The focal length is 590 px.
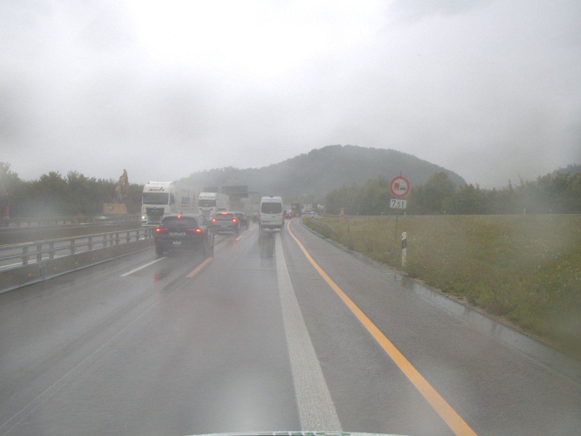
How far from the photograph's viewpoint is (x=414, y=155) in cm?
2047

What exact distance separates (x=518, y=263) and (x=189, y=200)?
11.0 meters

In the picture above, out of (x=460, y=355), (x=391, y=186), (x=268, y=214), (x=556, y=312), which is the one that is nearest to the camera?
(x=460, y=355)

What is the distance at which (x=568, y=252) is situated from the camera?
2181cm

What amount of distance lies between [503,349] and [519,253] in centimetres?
1570

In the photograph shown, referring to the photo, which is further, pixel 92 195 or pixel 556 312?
pixel 92 195

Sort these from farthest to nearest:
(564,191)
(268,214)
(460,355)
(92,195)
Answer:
(564,191) → (268,214) → (92,195) → (460,355)

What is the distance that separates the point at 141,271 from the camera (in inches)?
603

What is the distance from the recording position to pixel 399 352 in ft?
22.0

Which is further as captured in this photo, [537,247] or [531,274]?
[537,247]

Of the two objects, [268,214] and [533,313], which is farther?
[268,214]

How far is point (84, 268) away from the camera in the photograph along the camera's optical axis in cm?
1588

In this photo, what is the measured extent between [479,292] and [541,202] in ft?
230

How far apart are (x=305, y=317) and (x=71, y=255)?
8624 millimetres

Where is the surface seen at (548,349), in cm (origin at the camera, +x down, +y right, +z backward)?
(152, 312, -720)

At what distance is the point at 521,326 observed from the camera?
28.7 feet

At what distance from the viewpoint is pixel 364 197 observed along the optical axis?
20.7 meters

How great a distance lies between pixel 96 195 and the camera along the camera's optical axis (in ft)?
54.8

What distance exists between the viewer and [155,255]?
1896 cm

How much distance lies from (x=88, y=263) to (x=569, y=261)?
14705mm

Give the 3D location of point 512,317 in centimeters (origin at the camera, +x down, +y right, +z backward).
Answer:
(148, 348, -932)

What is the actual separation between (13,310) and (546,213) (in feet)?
248

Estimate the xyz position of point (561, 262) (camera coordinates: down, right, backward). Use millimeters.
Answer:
(1322, 8401, -18476)
